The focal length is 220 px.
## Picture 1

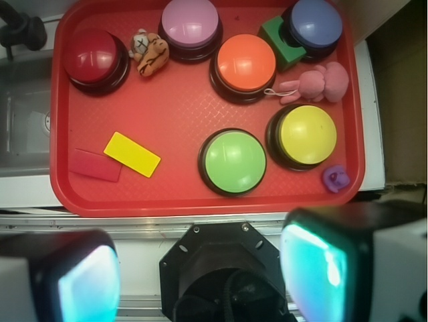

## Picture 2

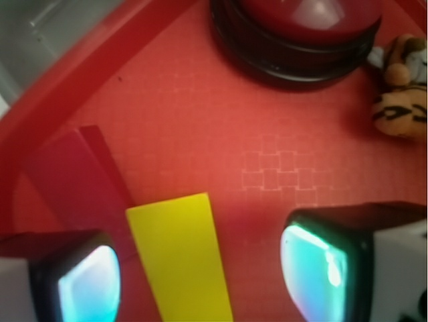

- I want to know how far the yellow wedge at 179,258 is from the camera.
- 8.2 centimeters.
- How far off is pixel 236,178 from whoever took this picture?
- 10.2 centimeters.
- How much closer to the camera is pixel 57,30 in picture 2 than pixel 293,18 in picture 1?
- 8.9 centimeters.
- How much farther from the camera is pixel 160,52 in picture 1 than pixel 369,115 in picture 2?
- 15.2 centimeters.
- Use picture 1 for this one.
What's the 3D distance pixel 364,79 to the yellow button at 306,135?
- 14.4 centimeters.
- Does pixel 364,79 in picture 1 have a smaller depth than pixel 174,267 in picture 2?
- No.
